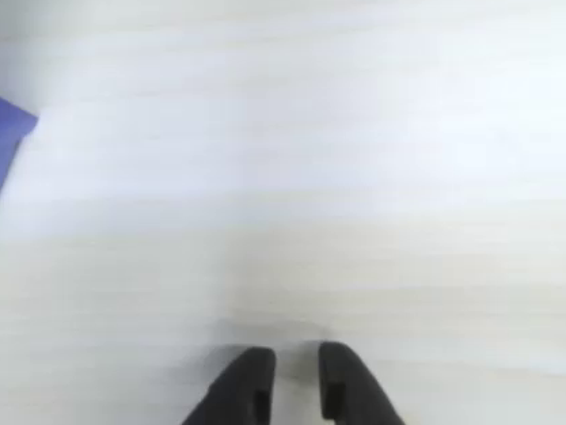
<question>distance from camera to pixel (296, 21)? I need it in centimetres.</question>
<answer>11.6 centimetres.</answer>
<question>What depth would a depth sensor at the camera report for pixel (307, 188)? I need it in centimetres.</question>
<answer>11.6 centimetres.</answer>
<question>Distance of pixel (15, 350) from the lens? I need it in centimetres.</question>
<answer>11.6 centimetres.</answer>
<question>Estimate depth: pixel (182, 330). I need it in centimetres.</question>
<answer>11.6 centimetres.</answer>
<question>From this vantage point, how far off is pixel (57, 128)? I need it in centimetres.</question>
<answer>11.6 centimetres.</answer>
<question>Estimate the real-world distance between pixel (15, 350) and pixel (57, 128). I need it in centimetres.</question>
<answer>5.9 centimetres.</answer>
